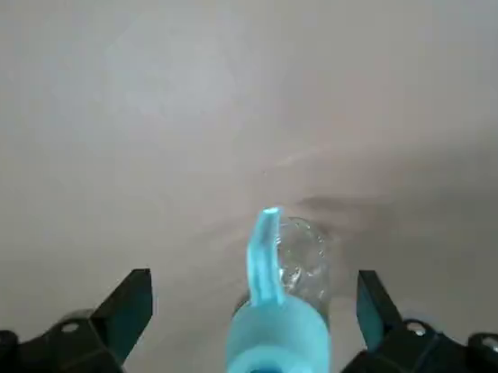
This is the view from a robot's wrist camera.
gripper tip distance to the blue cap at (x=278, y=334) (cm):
5.7
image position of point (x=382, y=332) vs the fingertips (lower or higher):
lower
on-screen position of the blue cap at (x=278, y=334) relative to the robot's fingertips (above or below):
below
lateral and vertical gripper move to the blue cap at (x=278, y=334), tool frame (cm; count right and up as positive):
1.0, -4.8
